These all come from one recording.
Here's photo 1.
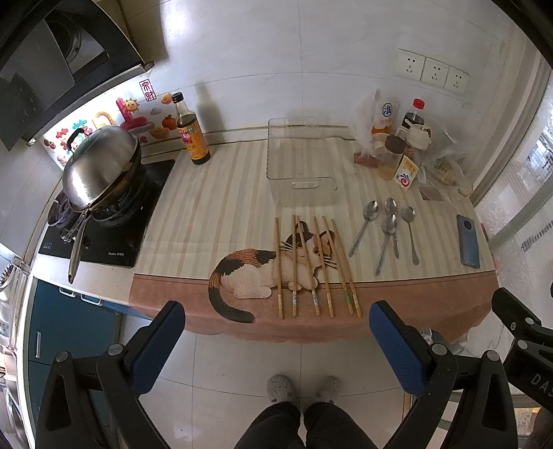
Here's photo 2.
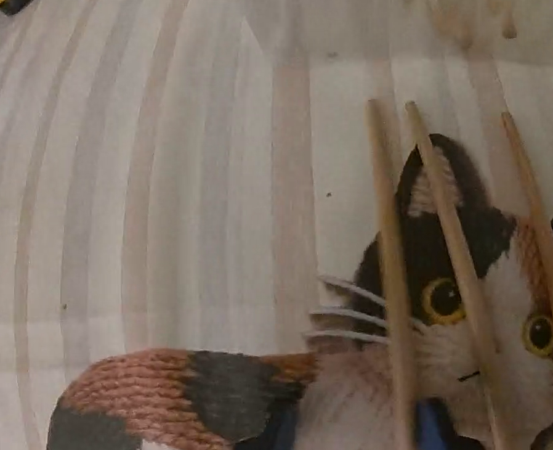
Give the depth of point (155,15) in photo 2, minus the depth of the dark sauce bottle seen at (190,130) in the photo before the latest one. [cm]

-37.1 centimetres

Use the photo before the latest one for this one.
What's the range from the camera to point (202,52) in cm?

about 44.5 centimetres

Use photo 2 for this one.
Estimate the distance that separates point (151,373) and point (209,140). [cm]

about 9.3 centimetres

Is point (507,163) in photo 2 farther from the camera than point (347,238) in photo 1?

no

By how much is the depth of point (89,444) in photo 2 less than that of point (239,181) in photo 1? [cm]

47.9 centimetres

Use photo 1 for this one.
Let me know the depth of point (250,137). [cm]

about 69.8 centimetres

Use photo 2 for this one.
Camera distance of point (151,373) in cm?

about 13.1 centimetres

